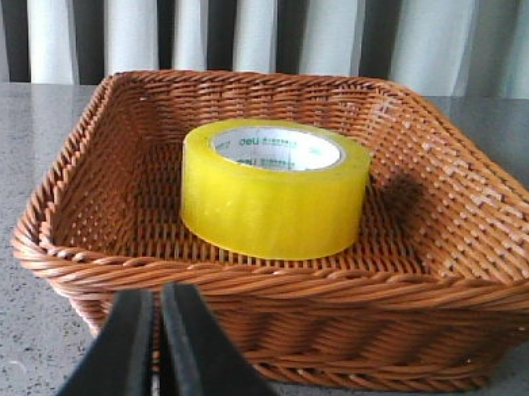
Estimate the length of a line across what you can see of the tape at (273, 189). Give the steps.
True span ≈ 10.4 cm
Edges: (183, 176), (361, 202)
Span in pixels = sqrt((361 - 183)^2 + (202 - 176)^2) = 180 px
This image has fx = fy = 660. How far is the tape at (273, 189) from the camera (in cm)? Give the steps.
Distance = focal length * true span / span in pixels = 660 * 10.4 / 180 = 38.1 cm
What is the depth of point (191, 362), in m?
0.09
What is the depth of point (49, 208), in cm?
30.8
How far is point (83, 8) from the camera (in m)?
0.77
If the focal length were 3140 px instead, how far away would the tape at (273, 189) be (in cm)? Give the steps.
Distance = focal length * true span / span in pixels = 3140 * 10.4 / 180 = 181.4 cm
